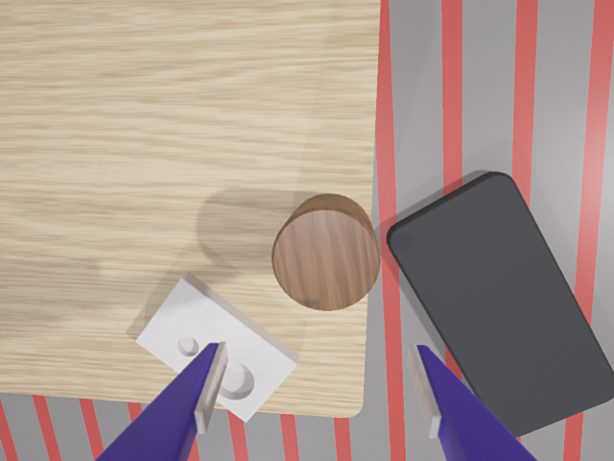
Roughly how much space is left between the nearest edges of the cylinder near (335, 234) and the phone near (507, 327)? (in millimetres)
7

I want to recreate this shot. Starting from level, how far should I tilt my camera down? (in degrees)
76

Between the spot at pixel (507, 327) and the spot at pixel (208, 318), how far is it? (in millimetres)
163

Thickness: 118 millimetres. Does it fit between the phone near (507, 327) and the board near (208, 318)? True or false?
false

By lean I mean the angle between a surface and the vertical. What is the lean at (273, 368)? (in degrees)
90

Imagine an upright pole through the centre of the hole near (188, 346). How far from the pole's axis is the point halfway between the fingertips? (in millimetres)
92

